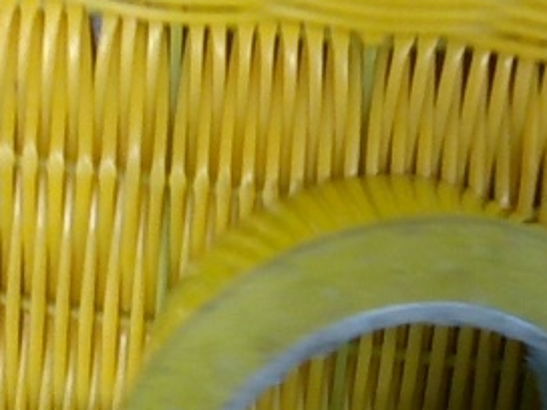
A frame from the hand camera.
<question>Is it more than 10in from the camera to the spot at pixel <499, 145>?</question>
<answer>Nope.</answer>
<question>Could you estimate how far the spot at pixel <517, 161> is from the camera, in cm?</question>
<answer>I'd estimate 17.3cm.</answer>
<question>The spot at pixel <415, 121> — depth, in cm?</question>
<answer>The camera is 17.1cm from the spot at pixel <415, 121>.</answer>
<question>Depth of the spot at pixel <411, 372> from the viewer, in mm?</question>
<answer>Around 180mm.</answer>
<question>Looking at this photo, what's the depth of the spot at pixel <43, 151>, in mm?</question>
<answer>That's 171mm.</answer>
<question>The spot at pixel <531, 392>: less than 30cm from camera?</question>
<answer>Yep.</answer>
